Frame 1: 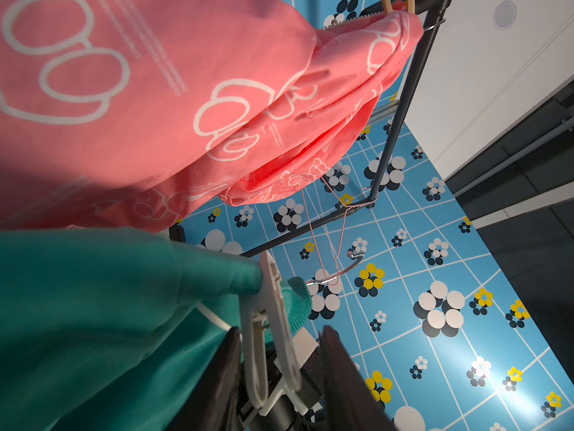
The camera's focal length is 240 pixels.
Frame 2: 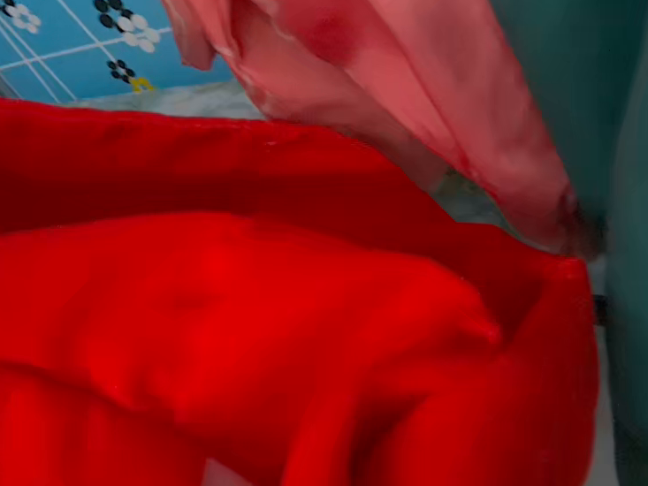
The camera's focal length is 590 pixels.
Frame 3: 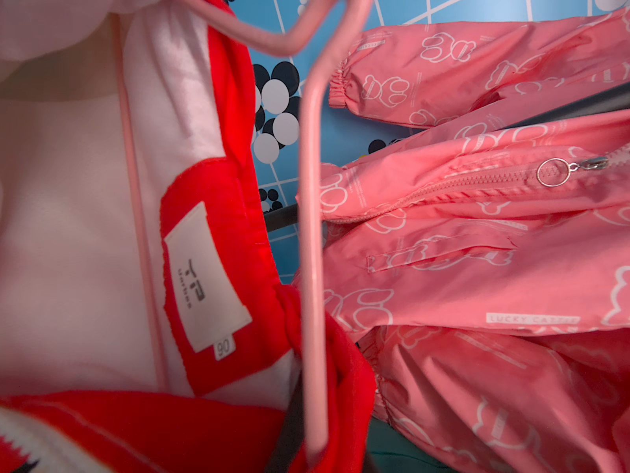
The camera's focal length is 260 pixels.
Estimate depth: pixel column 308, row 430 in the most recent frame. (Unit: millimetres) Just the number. 64
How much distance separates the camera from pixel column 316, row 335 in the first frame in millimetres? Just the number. 770
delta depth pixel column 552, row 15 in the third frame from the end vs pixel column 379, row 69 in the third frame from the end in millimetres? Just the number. 1049
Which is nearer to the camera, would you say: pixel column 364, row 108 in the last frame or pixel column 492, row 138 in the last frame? pixel column 492, row 138 in the last frame
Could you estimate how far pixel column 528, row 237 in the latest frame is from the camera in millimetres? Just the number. 190
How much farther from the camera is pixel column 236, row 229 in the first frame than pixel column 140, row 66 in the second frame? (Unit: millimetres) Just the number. 165
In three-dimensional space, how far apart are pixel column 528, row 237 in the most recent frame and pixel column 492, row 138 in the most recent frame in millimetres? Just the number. 83
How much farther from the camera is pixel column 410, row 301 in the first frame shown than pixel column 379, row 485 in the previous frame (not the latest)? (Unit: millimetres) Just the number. 668
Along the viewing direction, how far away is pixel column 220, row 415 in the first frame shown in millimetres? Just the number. 68
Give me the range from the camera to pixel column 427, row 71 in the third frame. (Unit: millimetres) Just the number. 343
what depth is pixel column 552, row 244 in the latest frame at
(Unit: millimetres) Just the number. 165
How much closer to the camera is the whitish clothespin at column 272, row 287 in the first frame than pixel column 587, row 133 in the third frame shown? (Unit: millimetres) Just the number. 104
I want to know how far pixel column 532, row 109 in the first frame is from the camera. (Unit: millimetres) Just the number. 1629
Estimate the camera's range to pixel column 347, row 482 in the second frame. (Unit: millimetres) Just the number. 84
